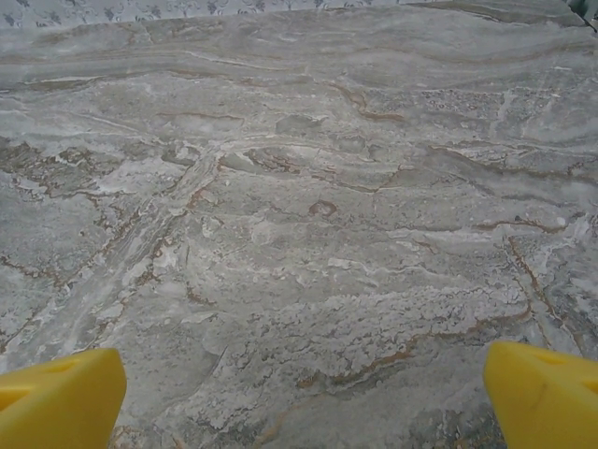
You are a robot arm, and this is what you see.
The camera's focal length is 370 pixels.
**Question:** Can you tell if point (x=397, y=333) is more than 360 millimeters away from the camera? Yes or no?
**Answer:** no

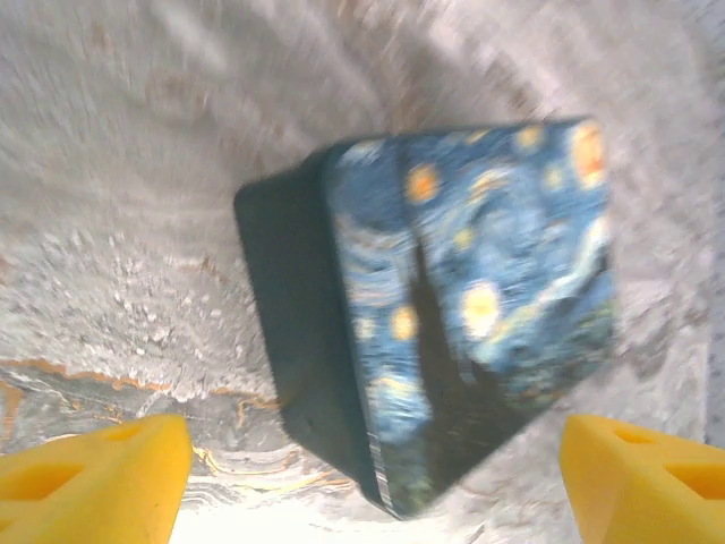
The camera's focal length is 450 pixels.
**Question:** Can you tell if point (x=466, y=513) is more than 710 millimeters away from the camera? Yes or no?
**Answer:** no

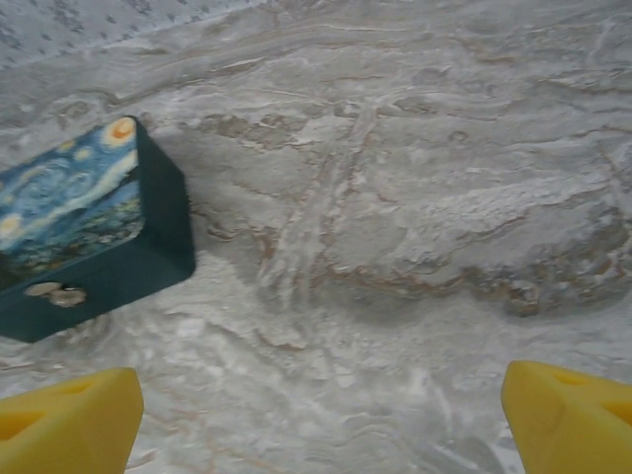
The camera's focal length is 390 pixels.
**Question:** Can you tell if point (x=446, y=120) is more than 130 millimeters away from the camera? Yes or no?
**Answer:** yes

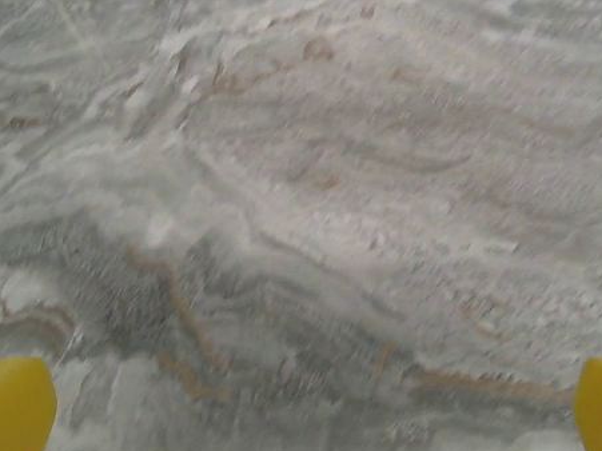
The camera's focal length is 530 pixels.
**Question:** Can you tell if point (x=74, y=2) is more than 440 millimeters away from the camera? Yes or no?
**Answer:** no

